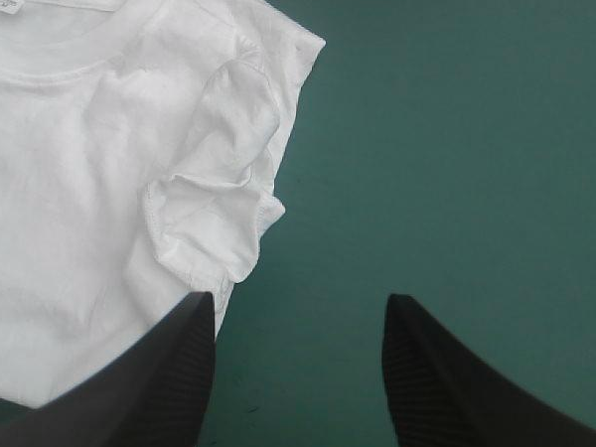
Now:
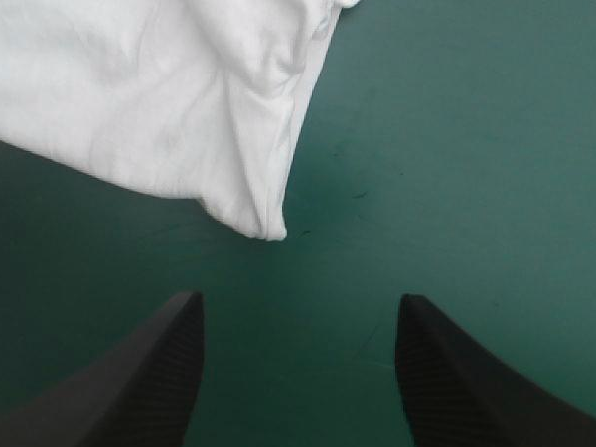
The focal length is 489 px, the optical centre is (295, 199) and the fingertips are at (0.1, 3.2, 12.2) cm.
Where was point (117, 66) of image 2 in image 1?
[74, 329]
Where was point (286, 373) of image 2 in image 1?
out of view
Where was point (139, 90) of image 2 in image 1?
[89, 347]
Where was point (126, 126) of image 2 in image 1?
[78, 375]
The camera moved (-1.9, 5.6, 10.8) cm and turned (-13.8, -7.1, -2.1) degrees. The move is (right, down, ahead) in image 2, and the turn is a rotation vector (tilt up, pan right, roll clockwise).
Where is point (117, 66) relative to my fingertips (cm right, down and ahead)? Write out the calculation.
In image 1: (74, 329)
Lens distortion: small
Without the rotation = (74, 329) rotated by (13.8, 7.1, 2.1) degrees = (147, 199)
Disparity in y = 199 - 66 = 133 px
Pixels from centre = 199 - 199 = 0 px
Depth = (focal length * move down - pixels from centre * move ahead) / disparity = (489 * 5.6 - 0 * 10.8) / 133 = (2738.4 - 0) / 133 = 2738.4 / 133 = 20.6 cm
Right of the camera = (x - centre x) * depth / focal length = (117 - 295) * 20.6 / 489 = -7.5 cm
Down from the camera = (y - centre y) * depth / focal length = (66 - 199) * 20.6 / 489 = -5.6 cm
From the fingertips = (right, down, depth) - fingertips = (-7.5, -5.6, 20.6) - (0.1, 3.2, 12.2) = (-7.6, -8.8, 8.4) cm
Between the fingers? no
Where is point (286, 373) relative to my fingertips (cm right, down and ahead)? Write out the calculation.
In image 1: out of view, so can't triangulate
Depth ≈ 23.7 cm
Right of the camera = (x - centre x) * depth / focal length = (286 - 295) * 23.7 / 489 = -0.4 cm
Down from the camera = (y - centre y) * depth / focal length = (373 - 199) * 23.7 / 489 = 8.4 cm
From the fingertips = (right, down, depth) - fingertips = (-0.4, 8.4, 23.7) - (0.1, 3.2, 12.2) = (-0.5, 5.2, 11.5) cm
Between the fingers? no
